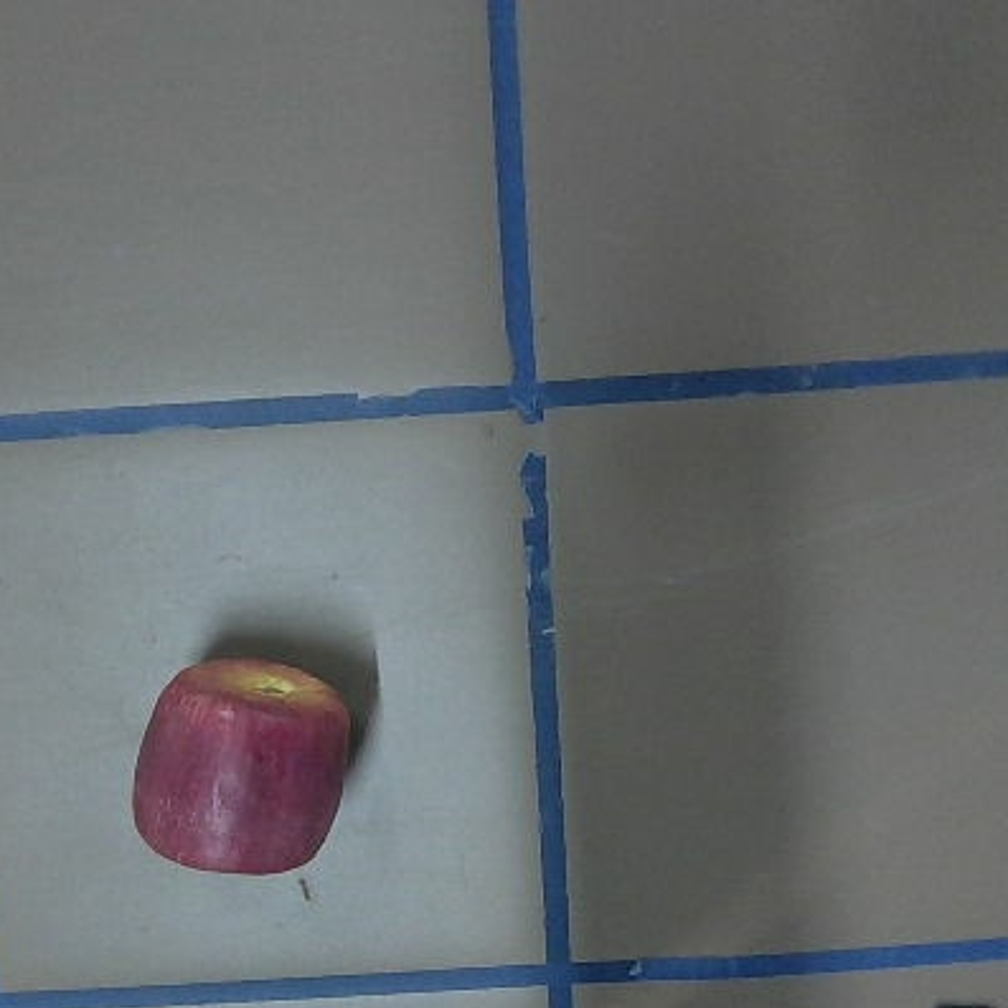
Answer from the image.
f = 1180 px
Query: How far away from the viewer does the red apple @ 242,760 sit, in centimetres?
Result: 39.8 centimetres
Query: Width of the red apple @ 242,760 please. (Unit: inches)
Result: 2.8 inches
